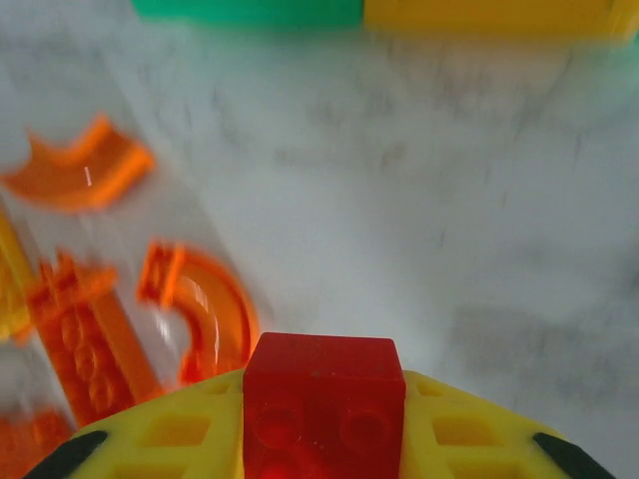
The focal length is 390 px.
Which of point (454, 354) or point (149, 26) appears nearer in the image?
point (454, 354)

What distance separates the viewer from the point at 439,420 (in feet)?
0.225

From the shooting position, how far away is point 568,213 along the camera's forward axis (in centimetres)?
19.0

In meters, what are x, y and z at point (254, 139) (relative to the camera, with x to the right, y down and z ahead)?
(-0.036, -0.057, 0.216)

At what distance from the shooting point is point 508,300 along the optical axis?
186 millimetres

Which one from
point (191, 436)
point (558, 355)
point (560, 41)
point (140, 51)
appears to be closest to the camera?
point (191, 436)

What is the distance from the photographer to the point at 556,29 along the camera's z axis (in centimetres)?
17.5

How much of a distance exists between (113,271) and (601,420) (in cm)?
23.7

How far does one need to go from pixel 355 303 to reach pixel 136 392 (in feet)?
0.361

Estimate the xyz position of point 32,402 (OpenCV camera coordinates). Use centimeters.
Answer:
(-15.3, 8.5, 20.7)

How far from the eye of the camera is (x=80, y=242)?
21.9 centimetres

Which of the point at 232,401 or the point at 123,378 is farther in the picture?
the point at 123,378

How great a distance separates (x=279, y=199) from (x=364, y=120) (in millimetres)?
62

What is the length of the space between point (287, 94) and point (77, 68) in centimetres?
13.5

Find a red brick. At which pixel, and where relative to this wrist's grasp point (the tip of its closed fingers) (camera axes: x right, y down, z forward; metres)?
(321, 397), offset (0.000, -0.006, -0.018)

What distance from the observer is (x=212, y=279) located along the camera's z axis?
0.194m

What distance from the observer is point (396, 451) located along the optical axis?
0.245 feet

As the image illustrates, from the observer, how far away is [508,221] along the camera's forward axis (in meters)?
0.192
